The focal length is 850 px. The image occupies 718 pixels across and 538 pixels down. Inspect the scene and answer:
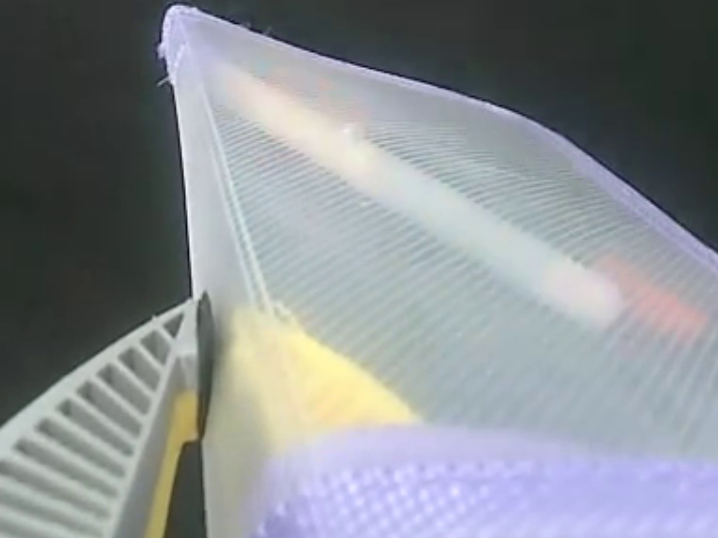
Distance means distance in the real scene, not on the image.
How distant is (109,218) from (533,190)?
14.0cm

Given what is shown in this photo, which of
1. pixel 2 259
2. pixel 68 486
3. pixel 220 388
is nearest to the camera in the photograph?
pixel 68 486

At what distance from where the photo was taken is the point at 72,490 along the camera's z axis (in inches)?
3.66

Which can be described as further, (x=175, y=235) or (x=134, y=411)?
(x=175, y=235)

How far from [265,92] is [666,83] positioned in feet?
0.527

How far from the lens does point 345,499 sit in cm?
9.3

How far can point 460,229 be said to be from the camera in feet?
0.791

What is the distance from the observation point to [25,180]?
0.908ft

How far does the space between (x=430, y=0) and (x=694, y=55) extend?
0.104 meters

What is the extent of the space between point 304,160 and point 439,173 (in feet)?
0.154

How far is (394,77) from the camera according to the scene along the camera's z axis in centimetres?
30.1

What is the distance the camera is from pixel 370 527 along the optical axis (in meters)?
0.091

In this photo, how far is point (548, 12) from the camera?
31.7 cm

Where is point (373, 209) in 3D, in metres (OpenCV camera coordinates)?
(0.004, -0.016, 0.231)

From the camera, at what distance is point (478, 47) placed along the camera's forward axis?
31.1 cm

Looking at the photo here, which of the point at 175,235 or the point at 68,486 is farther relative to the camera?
the point at 175,235

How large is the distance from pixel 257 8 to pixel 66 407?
0.218 m

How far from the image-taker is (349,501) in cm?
9.3

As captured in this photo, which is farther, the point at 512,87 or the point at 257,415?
the point at 512,87

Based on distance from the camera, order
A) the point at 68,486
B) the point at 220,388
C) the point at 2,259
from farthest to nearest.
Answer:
1. the point at 2,259
2. the point at 220,388
3. the point at 68,486

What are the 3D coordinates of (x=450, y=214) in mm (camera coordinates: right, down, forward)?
(26, -16, 245)

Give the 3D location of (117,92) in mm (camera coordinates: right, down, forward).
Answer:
(-83, -60, 283)

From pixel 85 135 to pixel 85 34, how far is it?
0.035m
